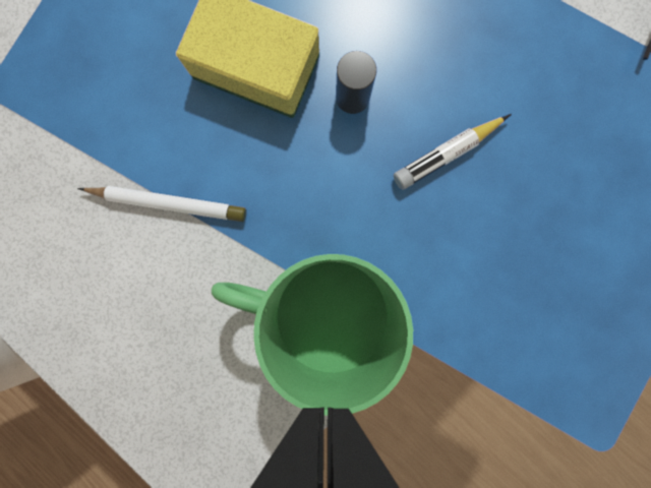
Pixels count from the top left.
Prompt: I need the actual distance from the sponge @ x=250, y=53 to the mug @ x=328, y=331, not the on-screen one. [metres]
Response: 0.206 metres.

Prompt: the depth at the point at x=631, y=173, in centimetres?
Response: 30.7 centimetres.

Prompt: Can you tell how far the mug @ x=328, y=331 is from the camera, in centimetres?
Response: 29.7 centimetres.

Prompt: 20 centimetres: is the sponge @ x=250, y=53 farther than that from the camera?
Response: Yes.

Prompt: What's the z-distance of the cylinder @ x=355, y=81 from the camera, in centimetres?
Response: 26.8 centimetres.

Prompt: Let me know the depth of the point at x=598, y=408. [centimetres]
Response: 29.6 centimetres.

